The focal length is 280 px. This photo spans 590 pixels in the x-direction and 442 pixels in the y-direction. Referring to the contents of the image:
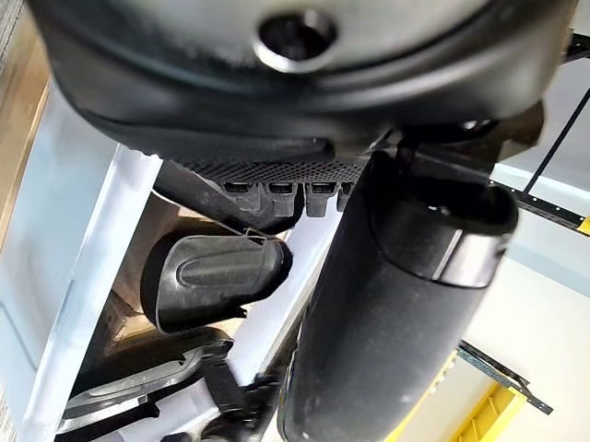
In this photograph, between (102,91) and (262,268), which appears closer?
(102,91)

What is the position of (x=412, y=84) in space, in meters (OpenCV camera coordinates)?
(0.016, -0.024, 0.043)

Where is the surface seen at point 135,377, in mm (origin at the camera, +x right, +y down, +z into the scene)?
(-229, 185, 371)

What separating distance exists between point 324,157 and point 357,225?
17 millimetres

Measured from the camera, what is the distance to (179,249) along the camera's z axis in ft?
1.05

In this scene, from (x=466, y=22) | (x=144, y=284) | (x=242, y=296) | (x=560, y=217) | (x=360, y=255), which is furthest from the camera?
(x=560, y=217)

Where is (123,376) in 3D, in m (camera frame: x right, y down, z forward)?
(-0.240, 0.180, 0.362)

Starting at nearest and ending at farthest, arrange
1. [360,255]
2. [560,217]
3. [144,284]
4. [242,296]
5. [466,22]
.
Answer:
1. [466,22]
2. [360,255]
3. [144,284]
4. [242,296]
5. [560,217]

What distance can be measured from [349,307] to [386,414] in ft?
0.12

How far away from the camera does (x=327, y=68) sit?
4.3 cm

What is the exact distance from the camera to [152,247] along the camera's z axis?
328 mm

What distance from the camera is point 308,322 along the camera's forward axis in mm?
80

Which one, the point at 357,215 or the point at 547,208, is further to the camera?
the point at 547,208

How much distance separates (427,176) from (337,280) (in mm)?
30

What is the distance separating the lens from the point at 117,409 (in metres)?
0.40

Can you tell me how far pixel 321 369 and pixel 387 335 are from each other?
22mm

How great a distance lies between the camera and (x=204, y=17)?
0.04m

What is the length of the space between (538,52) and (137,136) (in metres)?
0.07

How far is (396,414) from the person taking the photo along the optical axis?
0.08m

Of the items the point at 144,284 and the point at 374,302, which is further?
the point at 144,284

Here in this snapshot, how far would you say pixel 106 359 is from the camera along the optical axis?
0.36 m

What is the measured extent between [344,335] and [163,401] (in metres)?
0.54

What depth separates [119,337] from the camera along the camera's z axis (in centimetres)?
36.6
